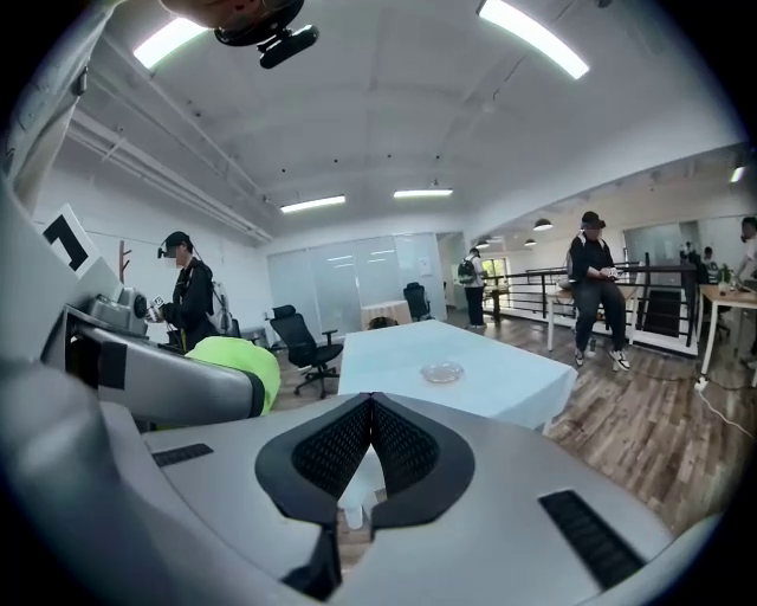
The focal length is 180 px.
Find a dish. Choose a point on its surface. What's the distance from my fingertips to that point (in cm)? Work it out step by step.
Where the fingertips would meet: pixel (366, 388), depth ≈ 10.7 cm
Dish: pixel (442, 372), depth ≈ 61.1 cm
Forward = object depth - fingertip depth = 61.1 - 10.7 = 50.4 cm
Right of the fingertips ≈ 24.6 cm
Down from the fingertips ≈ 19.7 cm
Straight-line distance = √(forward² + right² + down²) = √(50.4² + 24.6² + 19.7²) = 59.4 cm
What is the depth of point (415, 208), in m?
4.143
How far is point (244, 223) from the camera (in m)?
2.646
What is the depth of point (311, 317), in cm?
396.8
